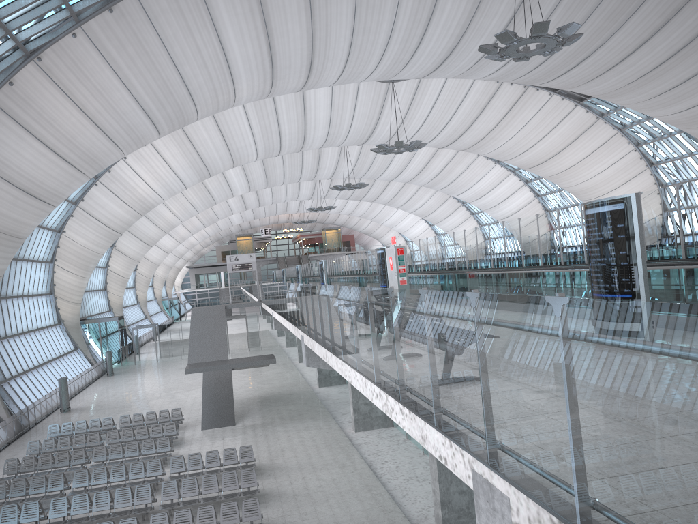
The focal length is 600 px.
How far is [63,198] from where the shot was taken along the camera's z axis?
2970 cm

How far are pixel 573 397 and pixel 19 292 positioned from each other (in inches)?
1597

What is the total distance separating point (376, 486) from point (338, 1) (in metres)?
19.7

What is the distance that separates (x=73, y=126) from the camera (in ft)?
84.4

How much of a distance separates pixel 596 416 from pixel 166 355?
51184 mm

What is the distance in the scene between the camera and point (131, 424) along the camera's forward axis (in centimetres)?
2639

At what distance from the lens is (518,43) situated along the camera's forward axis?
906 inches

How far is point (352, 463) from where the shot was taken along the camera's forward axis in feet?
63.9

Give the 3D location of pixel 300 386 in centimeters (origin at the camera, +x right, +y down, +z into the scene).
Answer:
(-267, 691, 3360)

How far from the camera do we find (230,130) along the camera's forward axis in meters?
43.4

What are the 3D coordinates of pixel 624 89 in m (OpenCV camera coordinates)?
(16.28, -10.23, 35.79)

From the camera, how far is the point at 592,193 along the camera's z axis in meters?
54.2

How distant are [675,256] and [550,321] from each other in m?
9.18

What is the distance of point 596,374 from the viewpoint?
2454 millimetres

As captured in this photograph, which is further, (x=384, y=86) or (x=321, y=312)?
(x=384, y=86)

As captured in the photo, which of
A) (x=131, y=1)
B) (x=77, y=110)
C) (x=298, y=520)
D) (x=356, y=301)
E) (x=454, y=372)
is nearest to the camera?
(x=454, y=372)

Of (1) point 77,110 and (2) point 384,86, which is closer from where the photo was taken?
(1) point 77,110

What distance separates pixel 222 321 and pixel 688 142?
1436 inches

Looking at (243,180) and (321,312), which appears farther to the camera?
(243,180)

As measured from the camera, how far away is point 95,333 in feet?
162

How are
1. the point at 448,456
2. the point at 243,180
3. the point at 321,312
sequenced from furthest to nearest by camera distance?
the point at 243,180 > the point at 321,312 > the point at 448,456

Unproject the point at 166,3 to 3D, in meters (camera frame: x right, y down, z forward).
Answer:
(-7.03, -9.95, 23.31)

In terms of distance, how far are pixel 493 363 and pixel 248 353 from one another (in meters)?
48.3
